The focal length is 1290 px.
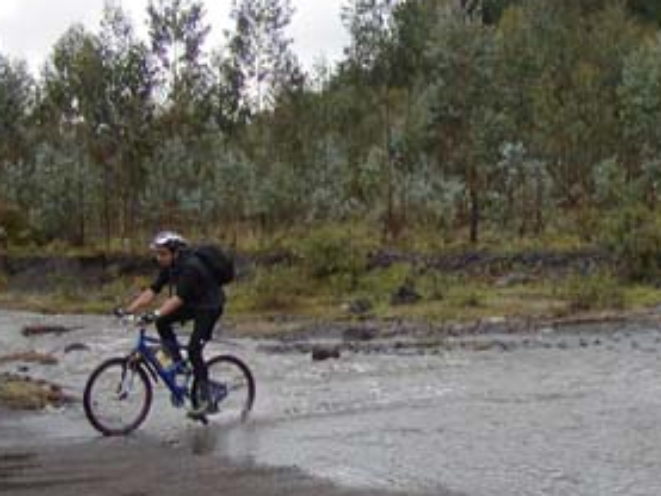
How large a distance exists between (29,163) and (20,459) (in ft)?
141

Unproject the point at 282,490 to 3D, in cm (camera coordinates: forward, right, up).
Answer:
(1160, -42, -217)

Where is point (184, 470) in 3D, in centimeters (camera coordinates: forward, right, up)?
(1269, -141, -217)

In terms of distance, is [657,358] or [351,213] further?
[351,213]

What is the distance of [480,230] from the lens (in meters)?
39.9

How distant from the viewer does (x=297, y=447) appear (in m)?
14.1

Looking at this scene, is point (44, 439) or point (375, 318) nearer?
point (44, 439)

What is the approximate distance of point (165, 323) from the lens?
51.7ft

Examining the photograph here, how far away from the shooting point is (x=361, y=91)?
46915 mm

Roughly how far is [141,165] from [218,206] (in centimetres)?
411

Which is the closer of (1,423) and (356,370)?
(1,423)

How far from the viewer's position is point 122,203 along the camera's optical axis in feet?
155

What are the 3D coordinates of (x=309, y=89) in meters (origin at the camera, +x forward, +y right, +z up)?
(51.61, -0.82, 6.27)

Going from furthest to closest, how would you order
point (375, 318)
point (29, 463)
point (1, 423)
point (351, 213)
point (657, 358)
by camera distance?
point (351, 213) > point (375, 318) > point (657, 358) > point (1, 423) > point (29, 463)

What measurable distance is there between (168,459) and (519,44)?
34.6 m

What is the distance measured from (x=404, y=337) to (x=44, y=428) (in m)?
11.4

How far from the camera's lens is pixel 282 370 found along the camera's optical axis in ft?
70.5

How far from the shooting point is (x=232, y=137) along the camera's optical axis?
5132 cm

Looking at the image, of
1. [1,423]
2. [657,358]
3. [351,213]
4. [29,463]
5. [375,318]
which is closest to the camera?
[29,463]

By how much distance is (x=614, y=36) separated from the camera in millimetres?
51696

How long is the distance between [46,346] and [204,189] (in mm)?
17234

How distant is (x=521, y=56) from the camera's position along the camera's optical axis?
145 ft

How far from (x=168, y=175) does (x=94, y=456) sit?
3298 centimetres
